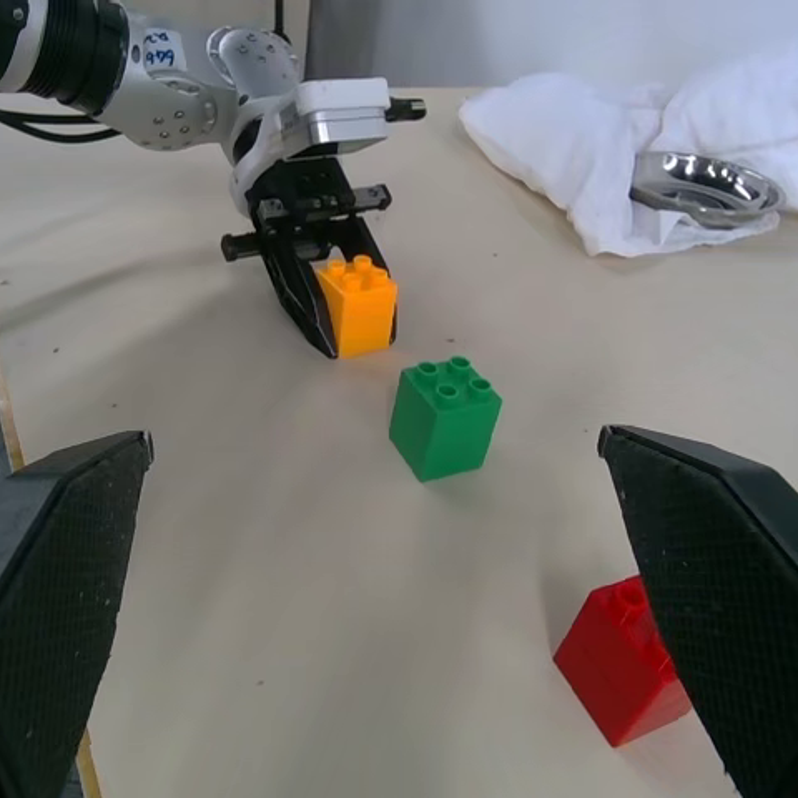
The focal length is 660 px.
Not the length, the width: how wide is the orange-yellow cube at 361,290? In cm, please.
3.5 centimeters
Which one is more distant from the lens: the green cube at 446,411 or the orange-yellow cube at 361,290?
the orange-yellow cube
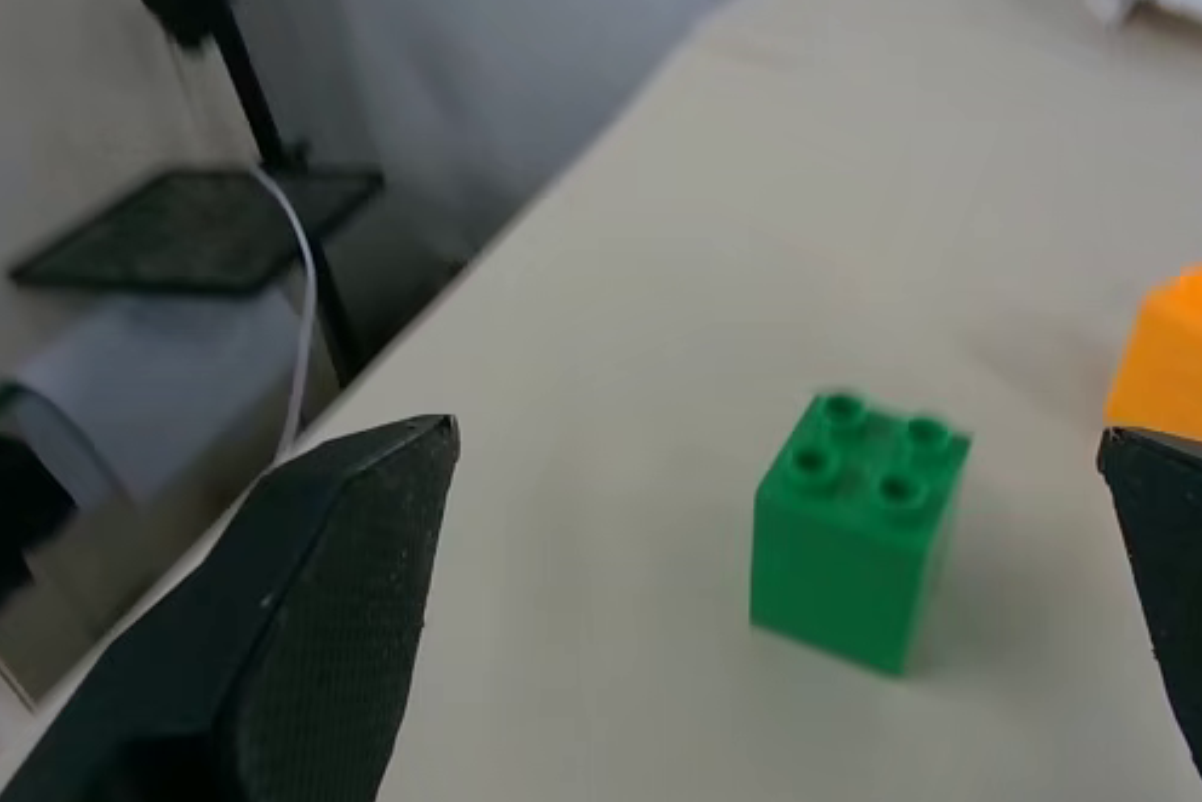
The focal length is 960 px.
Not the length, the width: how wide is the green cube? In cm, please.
3.4 centimeters
